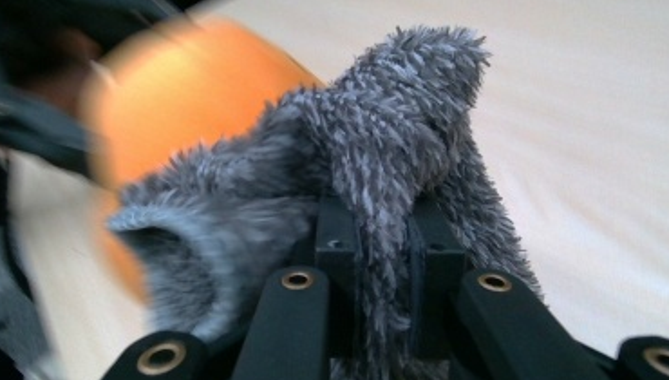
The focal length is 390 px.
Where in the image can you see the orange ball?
(196,84)

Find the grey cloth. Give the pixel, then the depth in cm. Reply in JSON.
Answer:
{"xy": [376, 180], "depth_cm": 8.7}

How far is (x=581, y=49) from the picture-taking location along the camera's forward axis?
0.294 metres

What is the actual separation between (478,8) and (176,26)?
0.999ft

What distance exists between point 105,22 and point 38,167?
254 mm

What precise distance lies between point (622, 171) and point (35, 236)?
391mm

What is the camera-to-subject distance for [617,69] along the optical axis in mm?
270

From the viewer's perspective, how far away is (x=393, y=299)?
0.082 meters

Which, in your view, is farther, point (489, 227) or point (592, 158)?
point (592, 158)

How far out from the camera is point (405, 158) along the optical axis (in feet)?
0.292

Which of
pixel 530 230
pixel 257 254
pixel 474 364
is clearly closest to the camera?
pixel 474 364

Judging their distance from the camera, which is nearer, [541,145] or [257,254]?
[257,254]

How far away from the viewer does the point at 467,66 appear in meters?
0.095

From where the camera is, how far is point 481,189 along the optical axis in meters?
0.106

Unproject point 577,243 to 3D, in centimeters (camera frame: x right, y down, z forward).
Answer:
(11.9, 2.6, 19.1)

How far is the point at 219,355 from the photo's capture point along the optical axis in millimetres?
65

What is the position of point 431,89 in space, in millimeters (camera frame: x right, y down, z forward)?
(23, -24, 93)

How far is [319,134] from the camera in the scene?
0.094 metres

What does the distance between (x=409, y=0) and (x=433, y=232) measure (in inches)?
15.93
